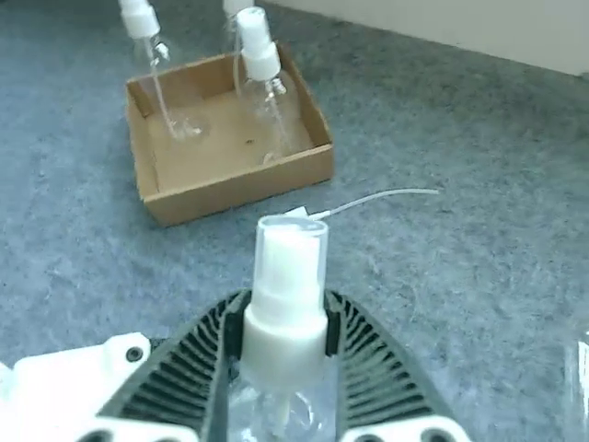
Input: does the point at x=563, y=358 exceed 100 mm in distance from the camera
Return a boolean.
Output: true
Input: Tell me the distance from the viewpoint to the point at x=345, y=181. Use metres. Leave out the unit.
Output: 0.361
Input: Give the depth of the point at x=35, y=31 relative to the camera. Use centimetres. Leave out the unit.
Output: 52.8
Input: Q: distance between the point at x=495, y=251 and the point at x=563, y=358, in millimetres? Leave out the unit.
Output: 83
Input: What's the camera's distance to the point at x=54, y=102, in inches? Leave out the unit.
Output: 17.6
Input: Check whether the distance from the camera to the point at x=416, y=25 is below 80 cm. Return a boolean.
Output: true
